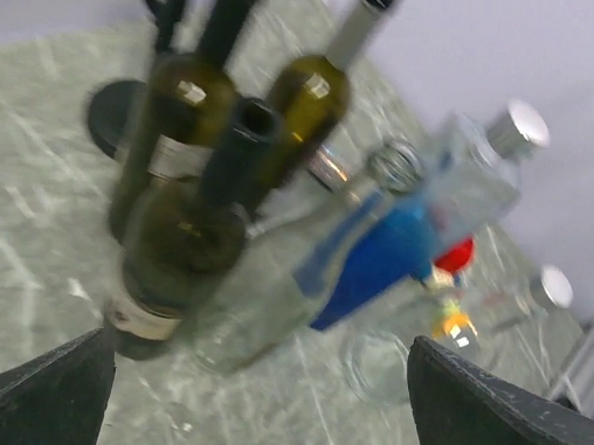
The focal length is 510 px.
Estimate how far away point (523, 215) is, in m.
0.80
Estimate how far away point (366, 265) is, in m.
0.44
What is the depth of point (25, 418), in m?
0.09
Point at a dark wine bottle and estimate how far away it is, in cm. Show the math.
Location: (308, 96)
Edge pixels: (278, 77), (340, 120)
Apparent size = √((340 − 278)² + (120 − 77)²) = 75 px
Real size ≈ 6.4 cm
Distance = focal length × real size ÷ apparent size = 510 × 6.4 ÷ 75 = 43.5 cm
